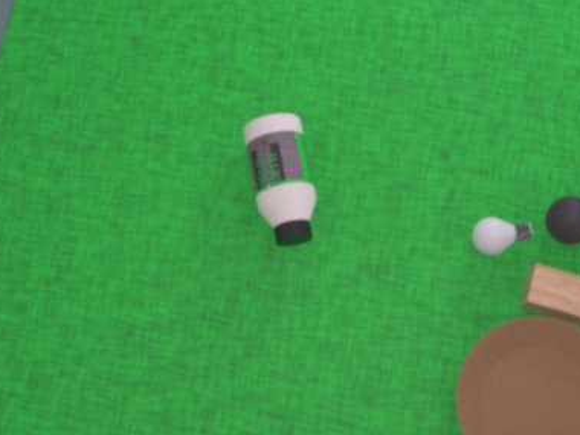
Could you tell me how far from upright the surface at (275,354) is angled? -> 90°
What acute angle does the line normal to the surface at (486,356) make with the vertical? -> 31°
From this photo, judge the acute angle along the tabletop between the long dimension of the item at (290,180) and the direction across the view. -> 79°
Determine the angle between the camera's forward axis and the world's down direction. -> 17°
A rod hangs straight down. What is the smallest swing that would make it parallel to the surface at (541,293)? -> 90°
